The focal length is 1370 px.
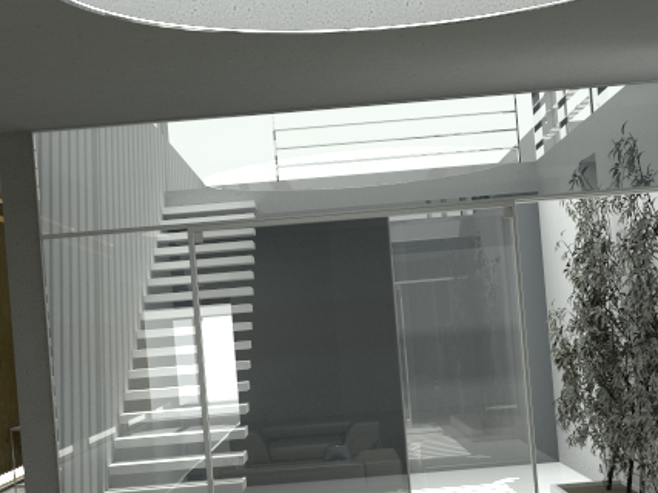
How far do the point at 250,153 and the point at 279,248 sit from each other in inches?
21.8

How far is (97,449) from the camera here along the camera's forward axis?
7432mm

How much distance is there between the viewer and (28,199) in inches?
296

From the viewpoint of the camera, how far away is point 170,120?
7.54 m

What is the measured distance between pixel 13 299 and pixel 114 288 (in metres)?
0.56

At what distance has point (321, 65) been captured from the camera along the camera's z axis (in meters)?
6.39

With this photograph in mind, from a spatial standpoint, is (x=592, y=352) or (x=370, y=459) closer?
(x=370, y=459)

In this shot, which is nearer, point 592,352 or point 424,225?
point 424,225

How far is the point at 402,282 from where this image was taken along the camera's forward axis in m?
7.45

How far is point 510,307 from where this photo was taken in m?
7.44

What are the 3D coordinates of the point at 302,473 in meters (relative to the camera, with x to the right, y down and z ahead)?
(-0.14, 1.24, 7.38)

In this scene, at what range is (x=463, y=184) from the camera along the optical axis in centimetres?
752

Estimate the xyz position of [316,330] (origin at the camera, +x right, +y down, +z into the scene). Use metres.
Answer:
(-0.07, 0.46, 7.43)

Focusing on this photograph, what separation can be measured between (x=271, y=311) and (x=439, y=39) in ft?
6.72

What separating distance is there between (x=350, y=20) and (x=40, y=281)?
106 inches

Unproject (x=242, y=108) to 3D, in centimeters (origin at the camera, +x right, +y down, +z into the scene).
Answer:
(-46, -74, 739)

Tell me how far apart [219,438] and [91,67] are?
2.33 metres

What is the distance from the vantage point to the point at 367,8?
224 inches

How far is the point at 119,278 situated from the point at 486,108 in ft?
7.27

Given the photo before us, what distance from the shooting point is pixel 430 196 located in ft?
24.7
